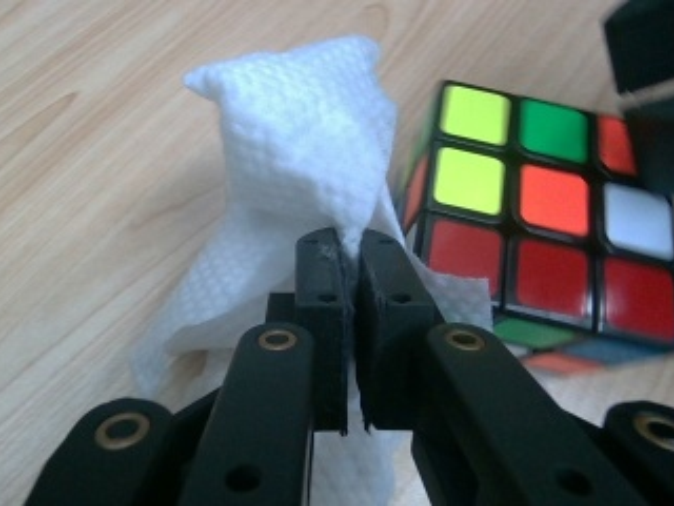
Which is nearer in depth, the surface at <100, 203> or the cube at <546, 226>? The cube at <546, 226> is closest.
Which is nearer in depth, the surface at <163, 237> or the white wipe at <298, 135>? The white wipe at <298, 135> is closest.
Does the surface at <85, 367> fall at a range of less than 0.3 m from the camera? yes
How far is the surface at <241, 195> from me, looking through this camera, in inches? The depth is 3.5 in.
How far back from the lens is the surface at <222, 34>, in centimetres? 18.2 cm.
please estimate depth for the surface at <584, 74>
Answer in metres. The depth is 0.194 m.
